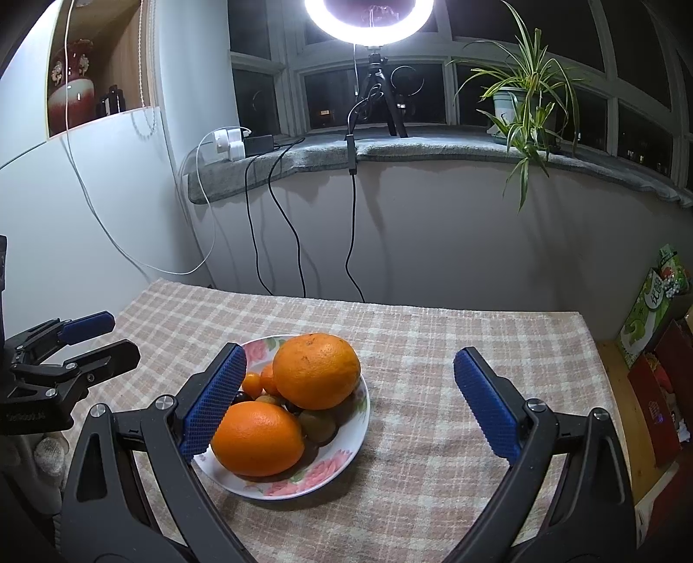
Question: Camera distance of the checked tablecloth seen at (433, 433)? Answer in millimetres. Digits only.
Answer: 202

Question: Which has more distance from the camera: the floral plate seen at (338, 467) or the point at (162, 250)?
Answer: point at (162, 250)

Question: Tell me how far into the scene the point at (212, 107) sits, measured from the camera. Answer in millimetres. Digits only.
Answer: 598

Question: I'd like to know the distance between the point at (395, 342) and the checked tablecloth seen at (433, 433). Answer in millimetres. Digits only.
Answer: 124

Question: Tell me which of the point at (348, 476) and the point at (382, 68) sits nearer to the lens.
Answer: point at (348, 476)

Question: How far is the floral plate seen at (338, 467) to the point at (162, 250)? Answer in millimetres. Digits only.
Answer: 613

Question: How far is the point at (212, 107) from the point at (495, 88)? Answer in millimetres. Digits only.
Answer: 730

